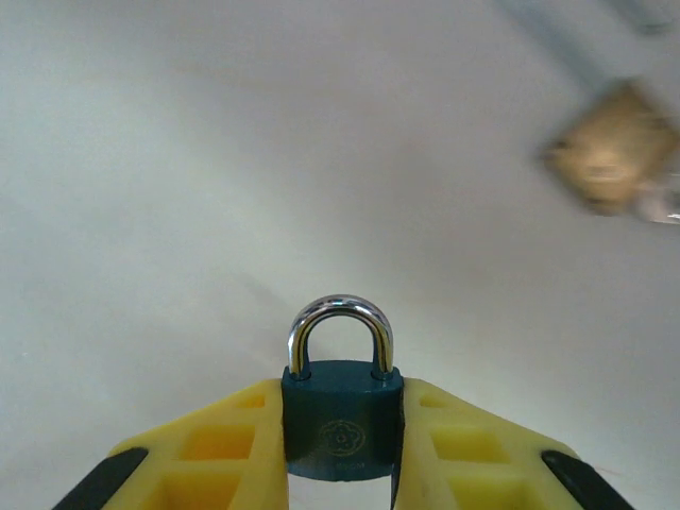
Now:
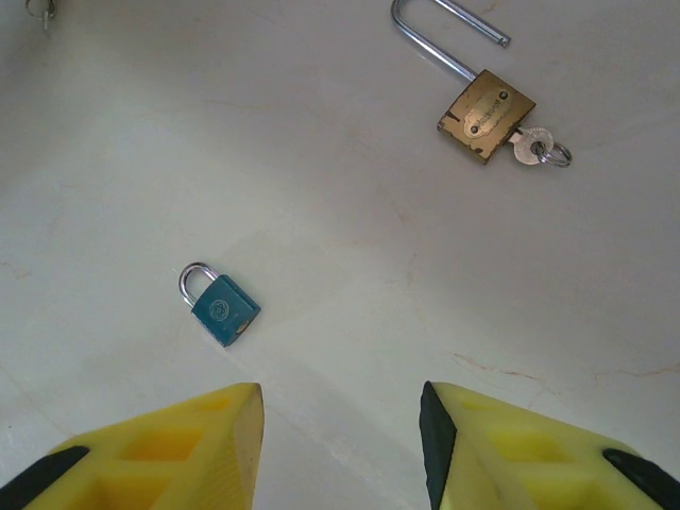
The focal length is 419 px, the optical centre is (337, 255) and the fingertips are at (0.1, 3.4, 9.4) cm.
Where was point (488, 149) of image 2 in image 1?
[612, 201]
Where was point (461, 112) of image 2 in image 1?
[584, 144]
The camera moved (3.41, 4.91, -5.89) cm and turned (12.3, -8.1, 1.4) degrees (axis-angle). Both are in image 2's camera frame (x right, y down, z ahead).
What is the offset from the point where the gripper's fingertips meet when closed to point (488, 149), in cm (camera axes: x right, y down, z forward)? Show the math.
In image 1: (612, 201)
Lens distortion: small
Without the rotation = (612, 201) rotated by (-12.3, 8.1, -1.4) degrees = (703, 282)
Shift in x = 703 - 488 = 215 px
Pixels from centre = 703 - 337 = 366 px
Depth = (focal length * move right - pixels from centre * move ahead) / shift = (419 * 3.41 - 366 * (-5.89)) / 215 = (1428.79 - (-2155.74)) / 215 = 3584.53 / 215 = 16.7 cm
Right of the camera = (x - centre x) * depth / focal length = (488 - 337) * 16.7 / 419 = 6.0 cm
Down from the camera = (y - centre y) * depth / focal length = (149 - 255) * 16.7 / 419 = -4.2 cm
From the fingertips = (right, down, depth) - fingertips = (6.0, -4.2, 16.7) - (0.1, 3.4, 9.4) = (5.9, -7.6, 7.3) cm
Between the fingers? no
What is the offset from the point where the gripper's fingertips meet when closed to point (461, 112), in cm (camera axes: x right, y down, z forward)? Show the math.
In image 1: (584, 144)
Lens distortion: small
Without the rotation = (584, 144) rotated by (-12.3, 8.1, -1.4) degrees = (658, 223)
Shift in x = 658 - 461 = 197 px
Pixels from centre = 658 - 337 = 321 px
Depth = (focal length * move right - pixels from centre * move ahead) / shift = (419 * 3.41 - 321 * (-5.89)) / 197 = (1428.79 - (-1890.69)) / 197 = 3319.48 / 197 = 16.9 cm
Right of the camera = (x - centre x) * depth / focal length = (461 - 337) * 16.9 / 419 = 5.0 cm
Down from the camera = (y - centre y) * depth / focal length = (112 - 255) * 16.9 / 419 = -5.8 cm
From the fingertips = (right, down, depth) - fingertips = (5.0, -5.8, 16.9) - (0.1, 3.4, 9.4) = (4.9, -9.2, 7.5) cm
Between the fingers? no
